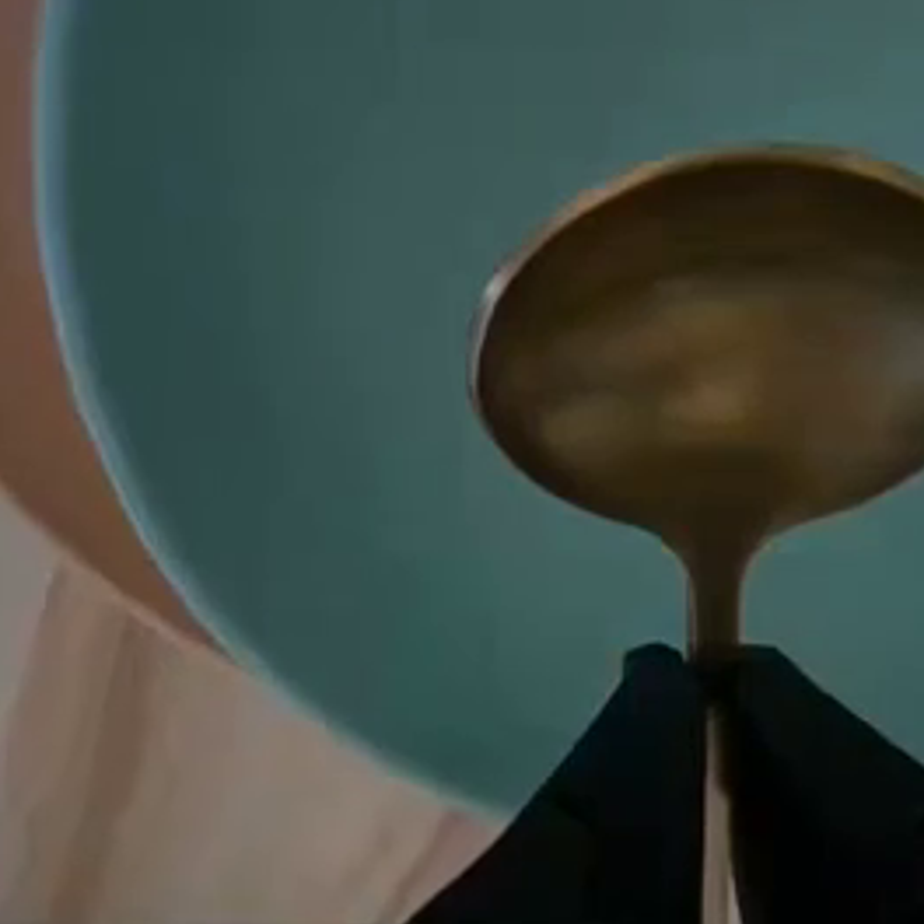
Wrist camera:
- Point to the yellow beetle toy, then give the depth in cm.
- Not found.
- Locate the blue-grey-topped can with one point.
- No blue-grey-topped can in view.
